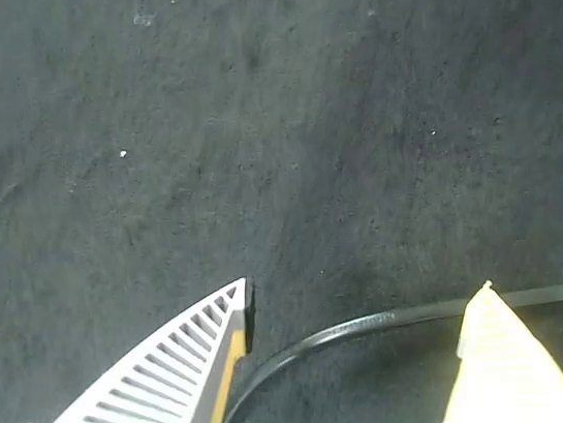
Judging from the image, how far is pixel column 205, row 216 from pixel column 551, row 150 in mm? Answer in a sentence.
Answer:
Pixel column 205, row 216 and pixel column 551, row 150 sit about 111 mm from each other.
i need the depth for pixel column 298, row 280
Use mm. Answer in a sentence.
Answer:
Looking through the camera, pixel column 298, row 280 is about 151 mm away.
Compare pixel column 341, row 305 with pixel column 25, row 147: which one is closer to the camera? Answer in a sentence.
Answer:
Between pixel column 341, row 305 and pixel column 25, row 147, the one more in the foreground is pixel column 341, row 305.
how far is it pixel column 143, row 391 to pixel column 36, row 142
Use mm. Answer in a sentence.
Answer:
Pixel column 143, row 391 and pixel column 36, row 142 are 130 mm apart.
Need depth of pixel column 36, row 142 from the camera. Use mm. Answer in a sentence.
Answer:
Relative to the camera, pixel column 36, row 142 sits at a depth of 180 mm.
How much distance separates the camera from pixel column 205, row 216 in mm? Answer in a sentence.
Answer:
Pixel column 205, row 216 is at a depth of 161 mm.
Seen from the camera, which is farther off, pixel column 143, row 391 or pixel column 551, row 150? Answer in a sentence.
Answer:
Of pixel column 143, row 391 and pixel column 551, row 150, the more remote from the camera is pixel column 551, row 150.
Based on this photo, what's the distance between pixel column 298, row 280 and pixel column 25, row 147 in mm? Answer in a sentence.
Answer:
The estimated distance from pixel column 25, row 147 to pixel column 298, row 280 is 117 mm.
